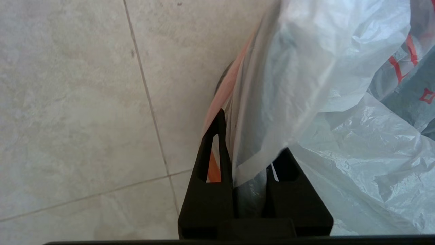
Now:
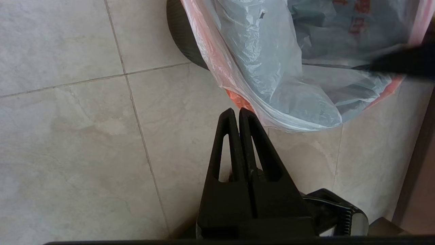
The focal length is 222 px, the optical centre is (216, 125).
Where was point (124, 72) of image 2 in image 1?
[167, 174]
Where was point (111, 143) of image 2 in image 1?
out of view
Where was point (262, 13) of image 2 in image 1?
moved
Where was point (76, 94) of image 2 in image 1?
[120, 200]
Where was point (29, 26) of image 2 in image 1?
[84, 139]
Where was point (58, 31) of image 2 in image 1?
[107, 140]
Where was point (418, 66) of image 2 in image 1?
moved
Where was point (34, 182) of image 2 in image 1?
out of view
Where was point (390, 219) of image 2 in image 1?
out of view
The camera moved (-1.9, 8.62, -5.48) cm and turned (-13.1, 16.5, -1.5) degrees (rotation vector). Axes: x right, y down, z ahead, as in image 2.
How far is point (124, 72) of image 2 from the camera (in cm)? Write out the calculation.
Same point in image 1: (167, 174)
Lens distortion: small
With the camera's turn undone = (167, 174) rotated by (13.1, -16.5, 1.5) degrees = (94, 122)
Parallax in y = 122 - 72 = 50 px
Pixels from centre = 122 - 125 = -3 px
Depth = (focal length × move down - pixels from centre × move ahead) / parallax = (222 × 8.62 - (-3) × (-5.48)) / 50 = (1913.64 - 16.44) / 50 = 1897.2 / 50 = 37.9 cm
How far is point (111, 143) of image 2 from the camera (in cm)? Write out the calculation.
Same point in image 1: out of view, so can't triangulate
Depth ≈ 40.6 cm
